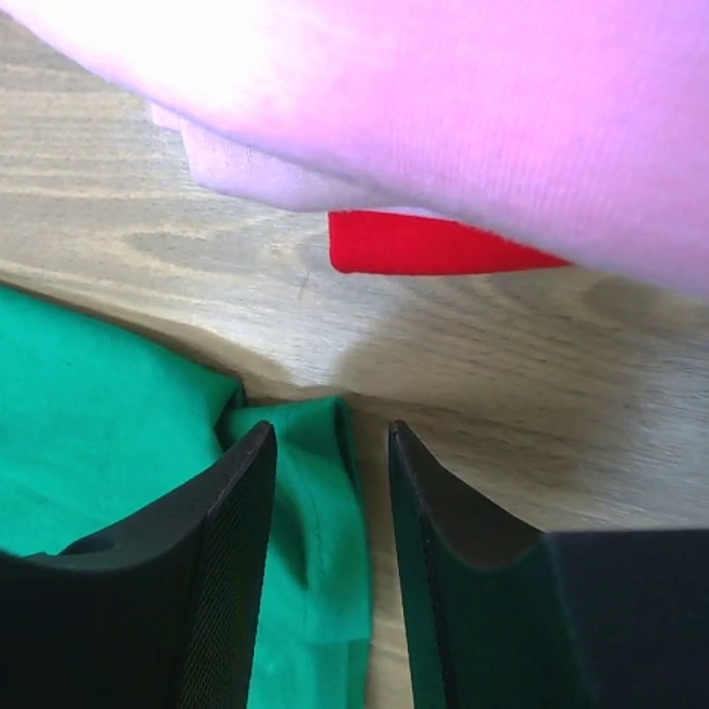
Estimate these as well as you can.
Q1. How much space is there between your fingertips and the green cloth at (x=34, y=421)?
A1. 4.8 inches.

